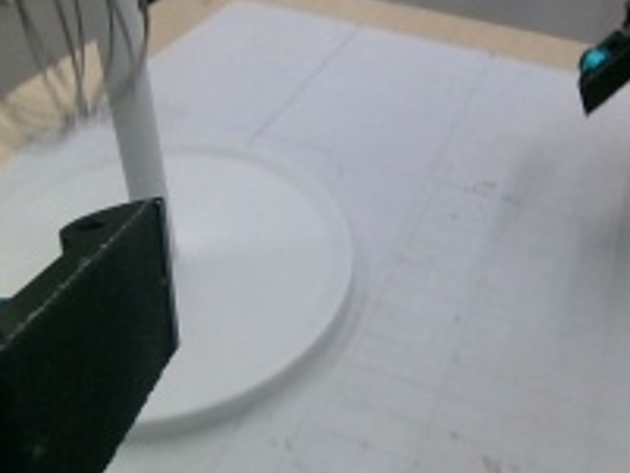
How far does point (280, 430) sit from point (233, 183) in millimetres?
169

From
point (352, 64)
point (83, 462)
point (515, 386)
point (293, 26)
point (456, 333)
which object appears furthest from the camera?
point (293, 26)

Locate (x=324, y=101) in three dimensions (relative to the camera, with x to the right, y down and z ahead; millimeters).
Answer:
(8, -103, 515)

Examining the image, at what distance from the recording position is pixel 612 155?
468 mm

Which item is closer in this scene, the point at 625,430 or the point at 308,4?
the point at 625,430

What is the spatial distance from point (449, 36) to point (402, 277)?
0.344 metres

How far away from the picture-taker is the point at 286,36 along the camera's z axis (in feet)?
1.957

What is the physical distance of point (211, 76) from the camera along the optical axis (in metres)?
0.541

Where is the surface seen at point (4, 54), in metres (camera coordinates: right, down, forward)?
(-0.798, -0.475, 1.832)

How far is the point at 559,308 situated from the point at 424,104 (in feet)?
0.703

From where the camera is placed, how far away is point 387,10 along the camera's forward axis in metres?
0.674

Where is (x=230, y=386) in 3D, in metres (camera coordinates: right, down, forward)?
(-0.037, 0.066, 0.313)

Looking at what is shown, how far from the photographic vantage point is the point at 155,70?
54.5 cm

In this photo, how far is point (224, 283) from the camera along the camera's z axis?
14.25 inches

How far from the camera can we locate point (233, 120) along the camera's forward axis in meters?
0.494

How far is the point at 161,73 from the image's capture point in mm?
542

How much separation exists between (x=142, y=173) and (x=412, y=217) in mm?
166

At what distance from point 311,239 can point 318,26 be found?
0.297 m

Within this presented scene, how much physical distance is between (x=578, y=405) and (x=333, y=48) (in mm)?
373

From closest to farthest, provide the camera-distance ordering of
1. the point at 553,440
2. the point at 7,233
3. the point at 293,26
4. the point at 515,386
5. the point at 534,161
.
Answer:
the point at 553,440
the point at 515,386
the point at 7,233
the point at 534,161
the point at 293,26

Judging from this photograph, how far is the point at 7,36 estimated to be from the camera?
191.1 cm

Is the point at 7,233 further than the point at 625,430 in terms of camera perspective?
Yes

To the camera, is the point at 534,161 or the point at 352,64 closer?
the point at 534,161
